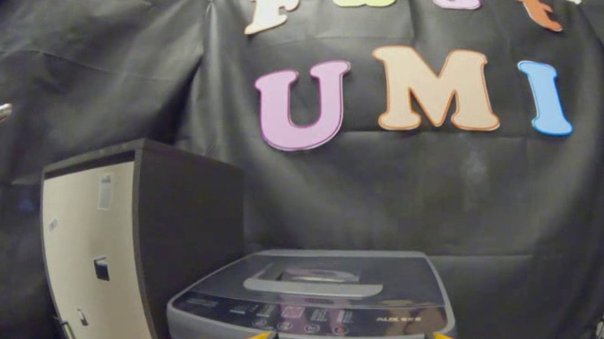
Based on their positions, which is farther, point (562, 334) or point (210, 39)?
point (210, 39)

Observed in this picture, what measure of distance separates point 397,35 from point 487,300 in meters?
0.92

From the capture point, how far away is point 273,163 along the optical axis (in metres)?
0.86

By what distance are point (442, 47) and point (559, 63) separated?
0.41 meters

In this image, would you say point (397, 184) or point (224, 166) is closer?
point (224, 166)

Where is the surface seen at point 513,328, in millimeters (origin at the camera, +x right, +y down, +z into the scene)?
(579, 495, 542)

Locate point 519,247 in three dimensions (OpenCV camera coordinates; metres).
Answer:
(0.563, 0.214, 0.587)

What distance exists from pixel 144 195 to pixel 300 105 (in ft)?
2.00

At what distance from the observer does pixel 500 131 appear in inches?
25.78

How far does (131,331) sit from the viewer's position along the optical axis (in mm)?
283

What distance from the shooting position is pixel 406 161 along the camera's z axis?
2.367 feet

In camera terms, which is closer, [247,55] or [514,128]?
[514,128]

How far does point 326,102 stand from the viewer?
31.64 inches

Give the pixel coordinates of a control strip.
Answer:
(319, 322)

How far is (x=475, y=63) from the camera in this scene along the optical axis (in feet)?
2.26

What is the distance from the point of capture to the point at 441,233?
665mm

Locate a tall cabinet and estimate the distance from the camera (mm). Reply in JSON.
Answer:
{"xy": [118, 264], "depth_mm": 297}

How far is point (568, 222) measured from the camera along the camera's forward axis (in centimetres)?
54.8

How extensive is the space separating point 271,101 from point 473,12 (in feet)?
2.47
